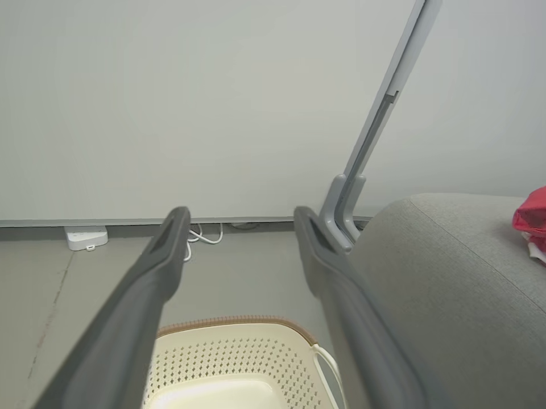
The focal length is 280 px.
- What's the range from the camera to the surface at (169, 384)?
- The depth is 46.3 cm.
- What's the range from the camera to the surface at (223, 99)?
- The depth is 61.7 cm.
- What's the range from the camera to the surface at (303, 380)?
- The depth is 46.7 cm.
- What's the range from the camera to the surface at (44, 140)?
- The depth is 53.1 cm.
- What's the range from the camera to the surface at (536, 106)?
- The depth is 99.1 cm.
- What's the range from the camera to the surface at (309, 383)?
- The depth is 45.3 cm.
